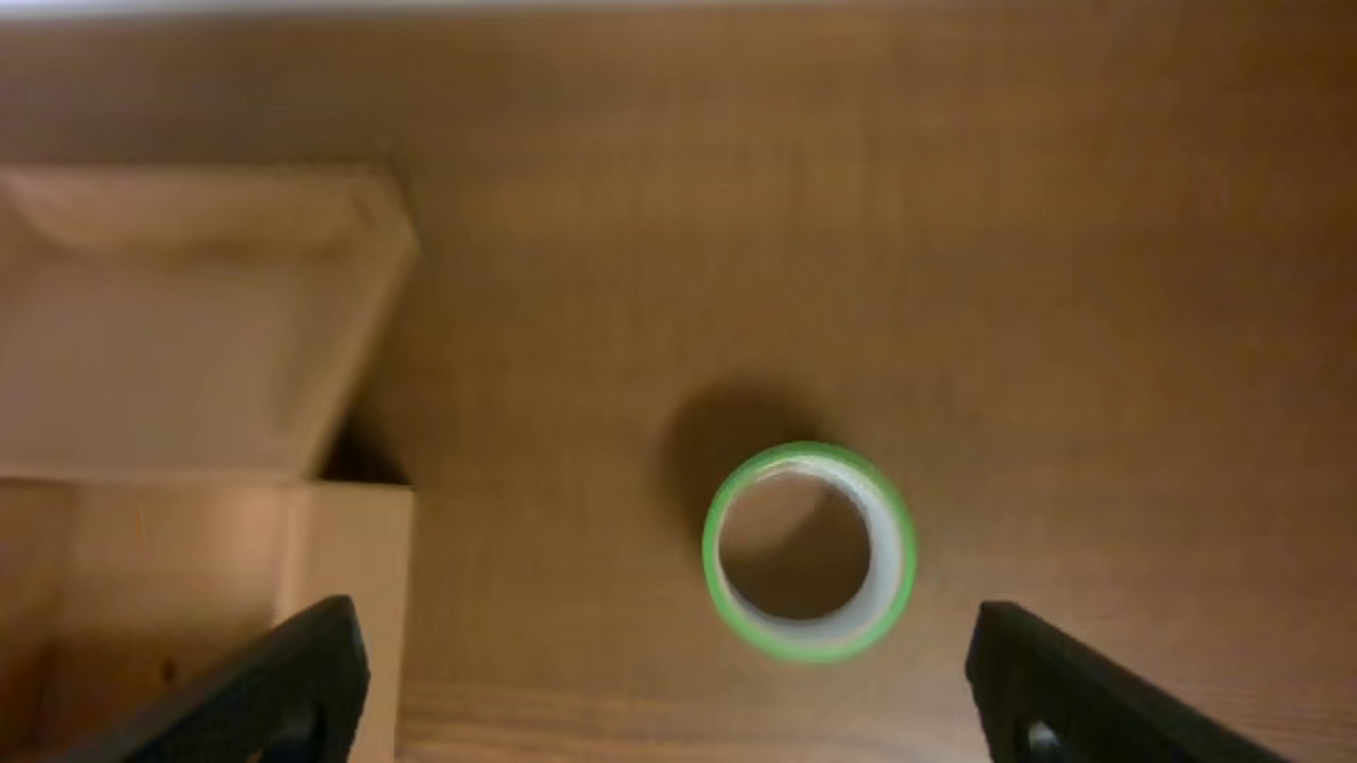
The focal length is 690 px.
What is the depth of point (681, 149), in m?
0.382
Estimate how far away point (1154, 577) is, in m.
0.327
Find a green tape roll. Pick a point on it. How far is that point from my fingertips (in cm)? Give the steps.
Where the fingertips would meet: at (671, 632), depth ~ 9.5 cm
Green tape roll: at (827, 639), depth ~ 30.5 cm
Ahead = object depth - fingertip depth = 30.5 - 9.5 = 21.0 cm
Right of the fingertips ~ 6.9 cm
Down from the fingertips ~ 8.1 cm
Total distance = sqrt(ahead**2 + right**2 + down**2) = sqrt(21.0**2 + 6.9**2 + 8.1**2) = 23.5 cm
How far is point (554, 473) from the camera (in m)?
0.353
